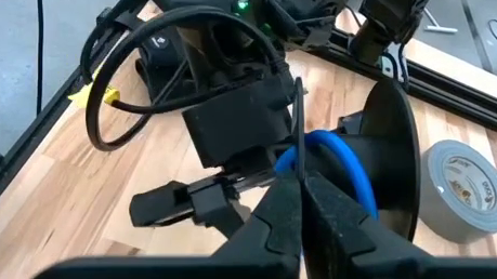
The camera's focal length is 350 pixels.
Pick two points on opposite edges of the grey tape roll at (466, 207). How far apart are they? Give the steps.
Actual size ≈ 13.6 cm
Opposite edges: (466, 145), (466, 242)
Size in the image = 242 − 145 = 97 px
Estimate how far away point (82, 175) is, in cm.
35.4
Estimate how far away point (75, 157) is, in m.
0.362
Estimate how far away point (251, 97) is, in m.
0.179
